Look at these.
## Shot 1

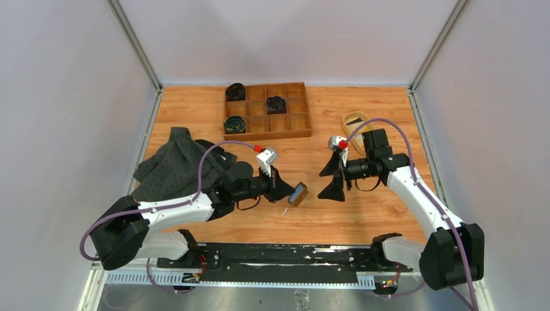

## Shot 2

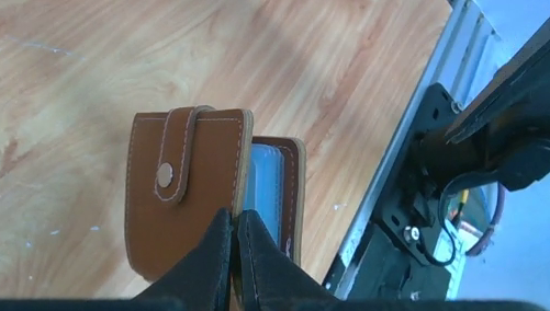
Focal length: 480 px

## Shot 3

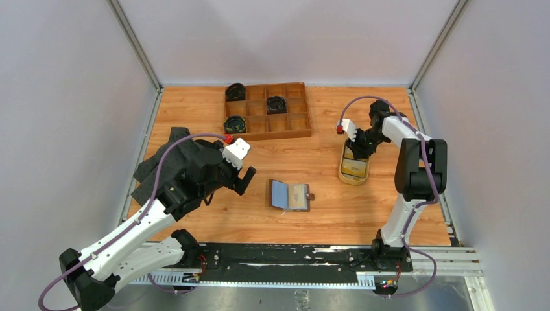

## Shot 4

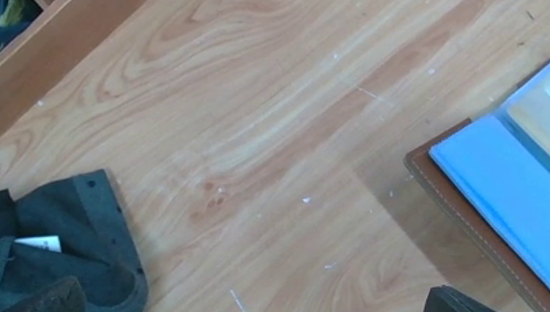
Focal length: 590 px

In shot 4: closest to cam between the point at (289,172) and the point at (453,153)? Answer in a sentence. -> Out of the point at (289,172) and the point at (453,153), closest to the camera is the point at (453,153).
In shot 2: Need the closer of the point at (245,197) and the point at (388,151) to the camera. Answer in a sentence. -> Between the point at (388,151) and the point at (245,197), the nearer to the camera turns out to be the point at (245,197).
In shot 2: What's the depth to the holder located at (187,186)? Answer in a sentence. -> The z-distance from the camera to the holder located at (187,186) is 15.9 centimetres.
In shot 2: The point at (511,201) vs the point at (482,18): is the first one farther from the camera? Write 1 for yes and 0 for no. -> 0
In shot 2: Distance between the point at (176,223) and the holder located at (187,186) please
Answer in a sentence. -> Going straight from the point at (176,223) to the holder located at (187,186) covers 1.3 centimetres.
